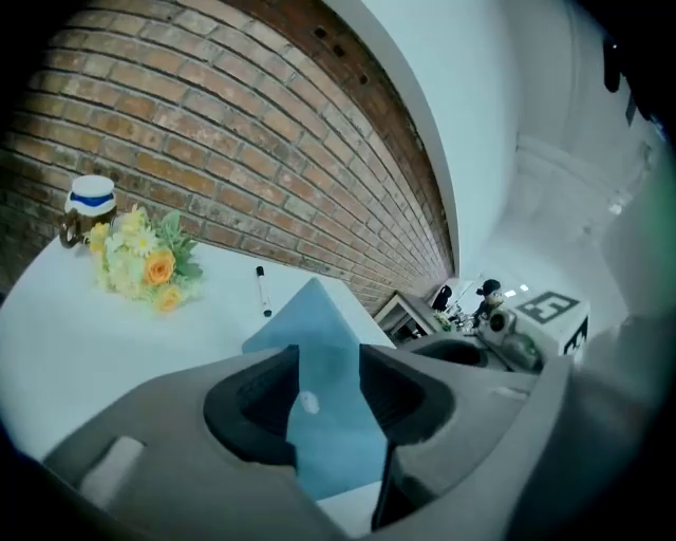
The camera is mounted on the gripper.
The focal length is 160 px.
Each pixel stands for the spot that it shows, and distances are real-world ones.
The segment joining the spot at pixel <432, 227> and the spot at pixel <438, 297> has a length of 179.2 cm.
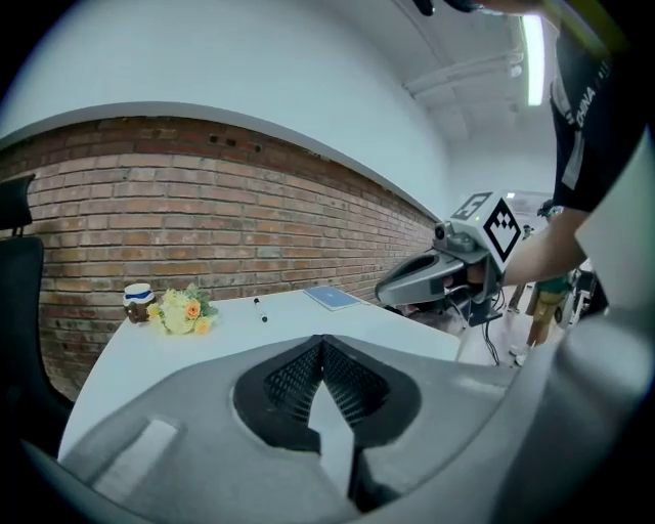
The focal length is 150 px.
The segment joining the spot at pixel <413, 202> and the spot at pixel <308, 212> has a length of 117.1 cm.
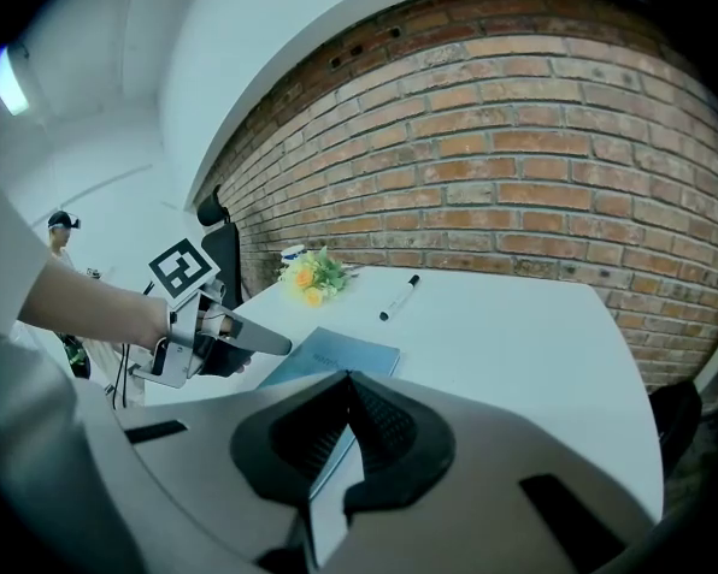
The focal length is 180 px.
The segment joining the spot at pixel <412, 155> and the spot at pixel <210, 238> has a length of 111.0 cm.
